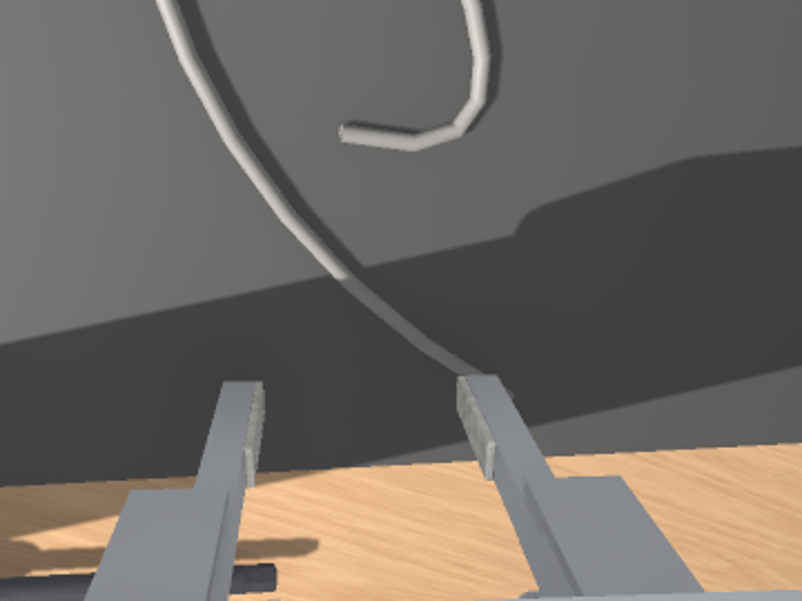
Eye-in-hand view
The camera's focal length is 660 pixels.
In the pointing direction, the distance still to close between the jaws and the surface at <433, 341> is 0.6 inches.
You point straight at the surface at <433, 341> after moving 0.8 inches to the right and 0.3 inches up.
